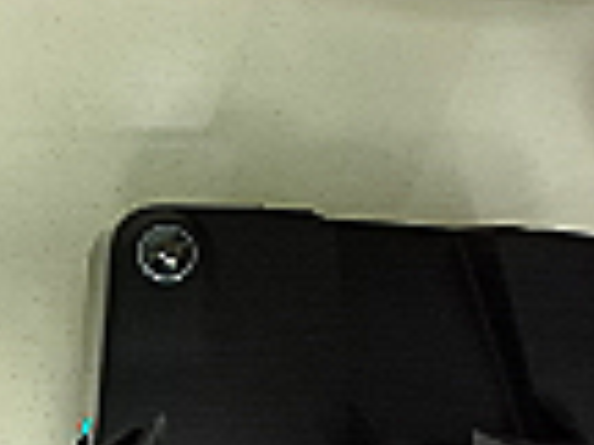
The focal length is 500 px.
Find the distance between the surface at (x=338, y=365) and the camera. In inches, please. Answer in a sentence. Answer: It's 18.3 in away.
Looking at this photo, what's the depth of the surface at (x=497, y=233)? In inches, please. Answer in a sentence. Answer: It's roughly 23.2 in from the lens.
Order the surface at (x=63, y=151) and the surface at (x=536, y=90) by distance to the camera: which is closest? Answer in a sentence. Answer: The surface at (x=63, y=151) is closer to the camera.
Range to the surface at (x=19, y=442)? In inches, please. Answer in a sentence. Answer: The surface at (x=19, y=442) sits about 24.0 in away.
